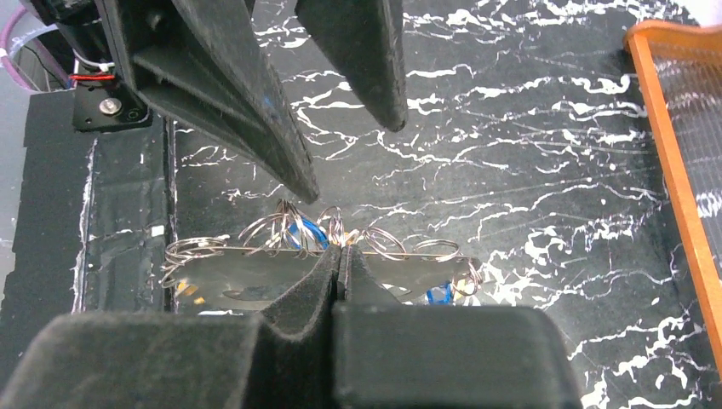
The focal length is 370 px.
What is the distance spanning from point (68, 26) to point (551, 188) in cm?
48.6

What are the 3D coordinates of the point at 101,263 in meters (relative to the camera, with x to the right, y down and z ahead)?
(-0.217, 0.046, 0.305)

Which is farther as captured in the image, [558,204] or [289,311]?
[558,204]

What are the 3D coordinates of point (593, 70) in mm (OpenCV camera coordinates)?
(289, -172, 456)

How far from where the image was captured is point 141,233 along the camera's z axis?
320 mm

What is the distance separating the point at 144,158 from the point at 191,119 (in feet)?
0.836

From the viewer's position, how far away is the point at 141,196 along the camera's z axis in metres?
0.335

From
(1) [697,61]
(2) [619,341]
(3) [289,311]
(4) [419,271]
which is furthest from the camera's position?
(1) [697,61]

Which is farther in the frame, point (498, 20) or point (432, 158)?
point (498, 20)

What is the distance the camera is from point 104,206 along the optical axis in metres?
0.327

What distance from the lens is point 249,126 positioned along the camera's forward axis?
0.136 metres

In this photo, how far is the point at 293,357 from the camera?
4.6 centimetres

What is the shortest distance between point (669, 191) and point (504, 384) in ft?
1.480

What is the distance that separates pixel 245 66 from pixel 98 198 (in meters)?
0.304

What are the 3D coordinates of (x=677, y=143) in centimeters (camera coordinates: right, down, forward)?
(33.4, -6.8, 38.6)

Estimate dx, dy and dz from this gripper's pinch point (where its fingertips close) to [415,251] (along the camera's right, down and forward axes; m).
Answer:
(0.056, 0.021, 0.183)

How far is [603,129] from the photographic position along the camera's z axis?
0.416 m

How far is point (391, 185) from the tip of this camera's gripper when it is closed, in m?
0.218

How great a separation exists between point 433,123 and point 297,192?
0.924ft

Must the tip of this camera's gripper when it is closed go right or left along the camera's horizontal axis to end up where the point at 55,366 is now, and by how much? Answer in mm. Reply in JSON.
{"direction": "left", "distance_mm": 18}

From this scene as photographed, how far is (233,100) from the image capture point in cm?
12.7

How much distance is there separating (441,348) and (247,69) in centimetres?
10.0

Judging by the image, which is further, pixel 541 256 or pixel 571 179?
pixel 571 179

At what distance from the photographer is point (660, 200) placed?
381 mm

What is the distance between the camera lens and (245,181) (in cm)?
34.8

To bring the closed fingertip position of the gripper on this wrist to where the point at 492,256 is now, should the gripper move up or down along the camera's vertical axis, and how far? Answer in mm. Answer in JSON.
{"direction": "down", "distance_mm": 27}

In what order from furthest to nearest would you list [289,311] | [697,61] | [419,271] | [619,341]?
[697,61] → [619,341] → [419,271] → [289,311]
